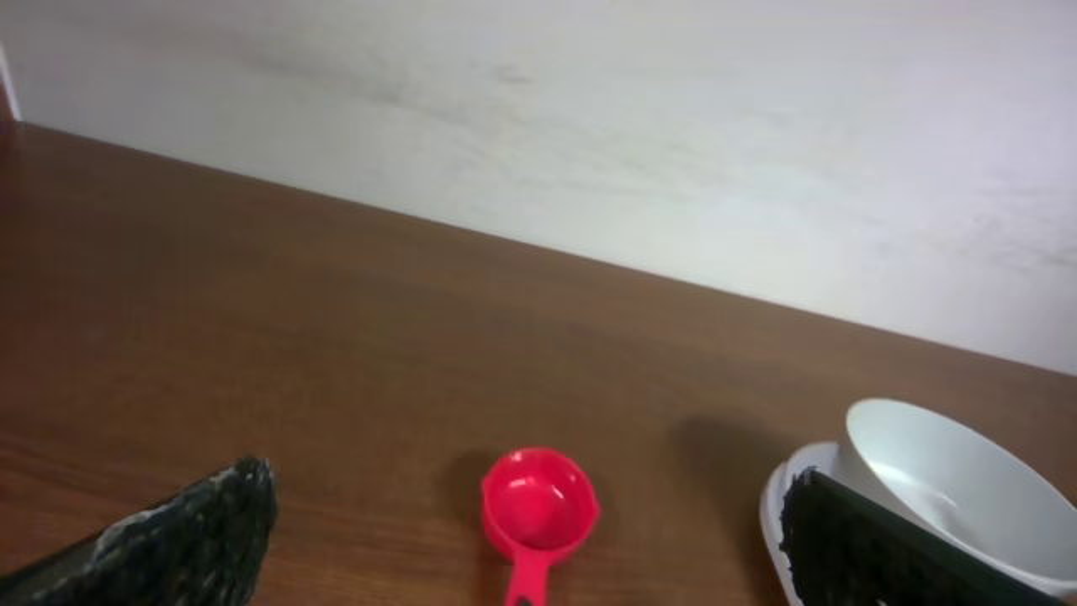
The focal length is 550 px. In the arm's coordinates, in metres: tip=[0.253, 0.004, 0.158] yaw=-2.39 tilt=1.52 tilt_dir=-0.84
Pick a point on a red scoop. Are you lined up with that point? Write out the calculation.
Red scoop: at (541, 504)
Going straight down, the gripper lands: below the picture
Offset right in the picture ≈ 0.038 m
Offset up in the picture ≈ 0.141 m
Picture right, in the arm's axes = (cos(yaw), sin(yaw)) = (cos(-2.39), sin(-2.39)) = (-0.731, -0.683)
Picture up, in the arm's axes = (-sin(yaw), cos(yaw)) = (0.683, -0.731)
Move = offset right · picture right + offset up · picture up = 0.038 · (-0.731, -0.683) + 0.141 · (0.683, -0.731) = (0.069, -0.129) m
New position = tip + move = (0.253, 0.004) + (0.069, -0.129) = (0.322, -0.125) m
Length of the move = √(0.069² + (-0.129)²) = 0.146 m
Lined up (within 0.02 m)? 0.146 ≥ 0.02, so no
